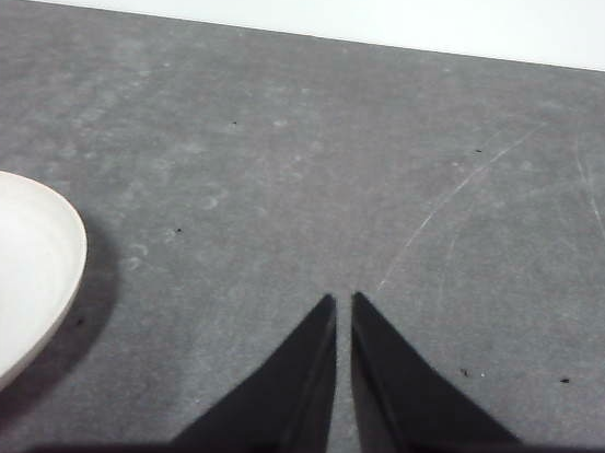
### Does the plate located at (34,242) appear on the left or right relative to the tool tip?
left

### Forward distance along the gripper's pointing direction, fingertips to the plate located at (34,242)?
around 5.9 inches

